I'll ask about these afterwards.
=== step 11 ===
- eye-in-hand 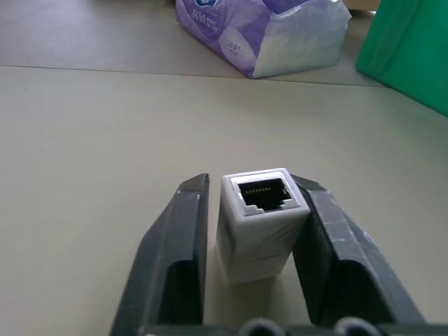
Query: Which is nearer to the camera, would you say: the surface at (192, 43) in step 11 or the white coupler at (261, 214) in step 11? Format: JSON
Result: {"answer": "white coupler at (261, 214) in step 11"}
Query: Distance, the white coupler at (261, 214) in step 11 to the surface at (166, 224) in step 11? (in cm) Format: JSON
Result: {"answer_cm": 2.4}
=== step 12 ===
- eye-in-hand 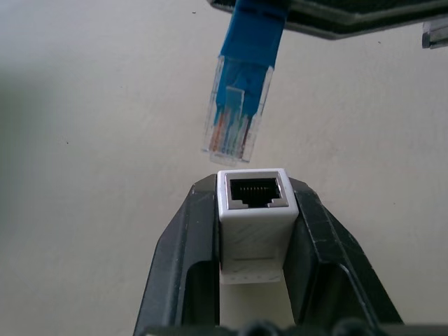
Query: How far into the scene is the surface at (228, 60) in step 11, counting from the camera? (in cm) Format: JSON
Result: {"answer_cm": 21.9}
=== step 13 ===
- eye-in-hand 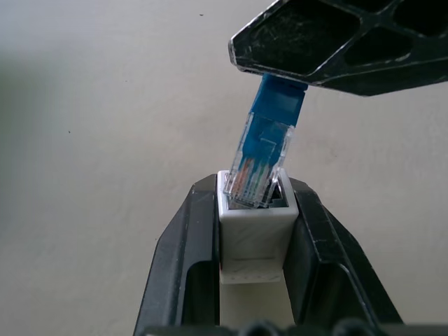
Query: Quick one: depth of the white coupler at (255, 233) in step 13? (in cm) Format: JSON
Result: {"answer_cm": 7.2}
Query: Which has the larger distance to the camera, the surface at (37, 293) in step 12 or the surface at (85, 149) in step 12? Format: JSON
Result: {"answer": "surface at (85, 149) in step 12"}
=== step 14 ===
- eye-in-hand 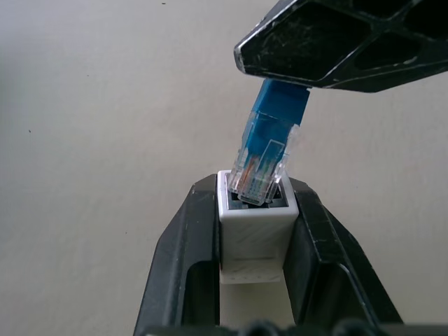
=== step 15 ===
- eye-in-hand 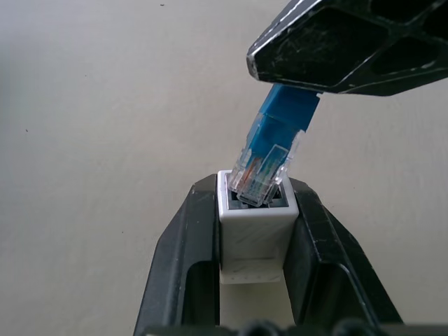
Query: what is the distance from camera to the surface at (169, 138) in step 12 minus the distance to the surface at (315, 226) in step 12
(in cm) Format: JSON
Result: {"answer_cm": 5.6}
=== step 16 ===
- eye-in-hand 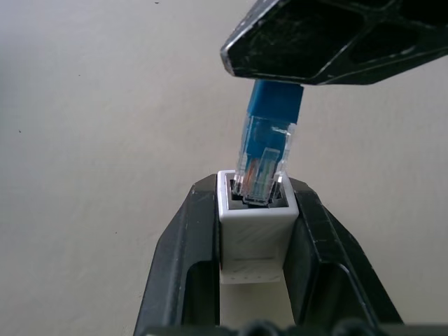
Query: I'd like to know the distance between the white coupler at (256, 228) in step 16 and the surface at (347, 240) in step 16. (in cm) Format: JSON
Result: {"answer_cm": 2.2}
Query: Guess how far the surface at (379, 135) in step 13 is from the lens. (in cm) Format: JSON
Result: {"answer_cm": 13.7}
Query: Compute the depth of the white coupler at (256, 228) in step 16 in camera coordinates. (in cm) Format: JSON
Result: {"answer_cm": 7.2}
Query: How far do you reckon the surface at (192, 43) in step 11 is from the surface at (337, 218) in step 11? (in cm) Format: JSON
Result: {"answer_cm": 22.4}
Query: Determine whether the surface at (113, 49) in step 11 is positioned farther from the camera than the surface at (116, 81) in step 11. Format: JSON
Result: {"answer": true}
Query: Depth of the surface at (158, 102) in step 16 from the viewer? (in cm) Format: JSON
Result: {"answer_cm": 13.0}
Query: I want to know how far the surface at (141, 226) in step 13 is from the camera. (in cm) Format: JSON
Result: {"answer_cm": 9.9}
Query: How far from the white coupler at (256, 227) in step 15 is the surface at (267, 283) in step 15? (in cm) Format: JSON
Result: {"answer_cm": 2.8}
